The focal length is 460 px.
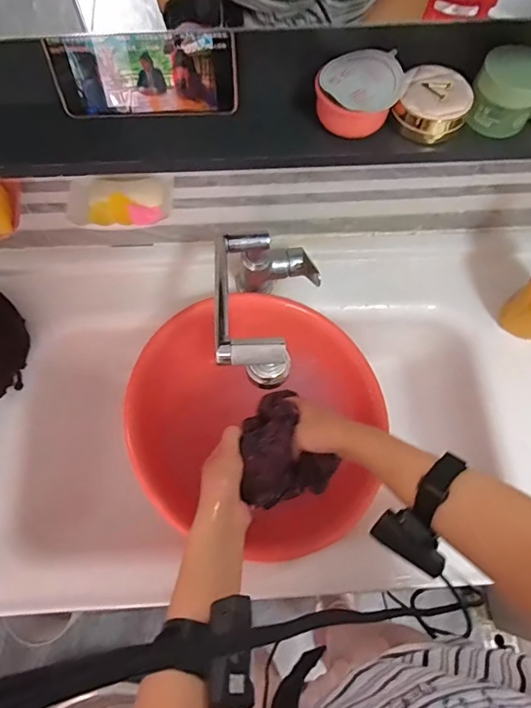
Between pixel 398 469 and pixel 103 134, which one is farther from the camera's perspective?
pixel 103 134

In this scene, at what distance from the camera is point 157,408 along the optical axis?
0.588 meters

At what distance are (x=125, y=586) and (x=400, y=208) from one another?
2.203 ft

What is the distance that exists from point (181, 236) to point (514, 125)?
0.475 meters

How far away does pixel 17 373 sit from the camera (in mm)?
668

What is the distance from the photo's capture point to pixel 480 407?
69.5cm

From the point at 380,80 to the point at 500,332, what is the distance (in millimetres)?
437

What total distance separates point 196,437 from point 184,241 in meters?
0.321

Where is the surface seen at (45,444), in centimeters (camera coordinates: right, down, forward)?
(-32.3, 13.3, 67.3)

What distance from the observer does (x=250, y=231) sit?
2.327 ft

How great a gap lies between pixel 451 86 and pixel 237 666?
529mm

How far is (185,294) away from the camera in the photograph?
2.487 feet

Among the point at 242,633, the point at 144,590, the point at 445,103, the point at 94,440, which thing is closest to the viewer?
the point at 242,633

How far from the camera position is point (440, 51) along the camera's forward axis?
441mm

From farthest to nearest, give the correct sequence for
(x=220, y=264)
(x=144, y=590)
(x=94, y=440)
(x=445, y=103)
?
(x=94, y=440) → (x=144, y=590) → (x=220, y=264) → (x=445, y=103)

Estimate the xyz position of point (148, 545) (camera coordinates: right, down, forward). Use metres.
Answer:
(-0.172, 0.282, 0.674)

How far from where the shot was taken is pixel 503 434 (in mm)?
671

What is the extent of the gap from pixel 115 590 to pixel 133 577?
2.7 cm

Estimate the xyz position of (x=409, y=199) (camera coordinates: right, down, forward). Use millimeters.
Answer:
(211, -226, 668)

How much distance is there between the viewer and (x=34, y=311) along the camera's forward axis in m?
0.703

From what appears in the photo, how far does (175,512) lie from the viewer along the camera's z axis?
55.2 cm

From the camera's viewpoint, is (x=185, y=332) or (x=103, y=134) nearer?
(x=185, y=332)

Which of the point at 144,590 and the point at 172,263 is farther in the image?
the point at 172,263
